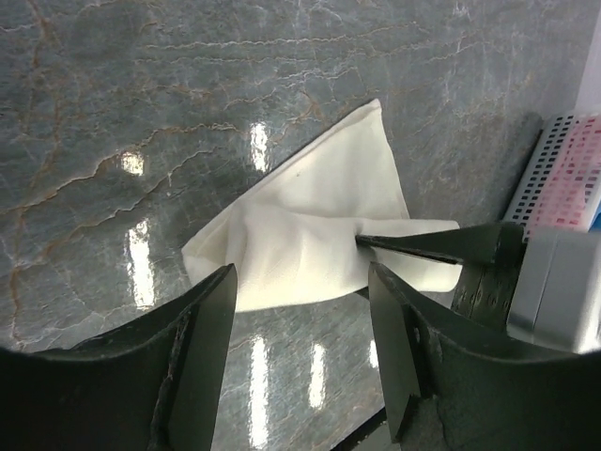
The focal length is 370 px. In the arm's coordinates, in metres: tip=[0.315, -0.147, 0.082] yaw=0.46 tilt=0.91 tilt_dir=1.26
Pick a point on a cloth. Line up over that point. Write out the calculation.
Cloth: pixel (286, 234)
Spot straight below the gripper: (216, 235)
Gap right in the image ≈ 0.031 m
Gap up in the image ≈ -0.001 m
Image right, in the arm's axes = (cos(yaw), sin(yaw)) = (cos(0.46), sin(0.46)) = (0.896, 0.444)
Image up, in the arm's axes = (-sin(yaw), cos(yaw)) = (-0.444, 0.896)
Move = gap right × image right + gap up × image up = 0.031 × (0.896, 0.444) + (-0.001) × (-0.444, 0.896) = (0.028, 0.013) m
Target = tip + move = (0.315, -0.147) + (0.028, 0.013) = (0.343, -0.134) m
Distance to move = √(0.028² + 0.013²) = 0.031 m
Lined up before moving (within 0.02 m)? 0.031 ≥ 0.02, so no
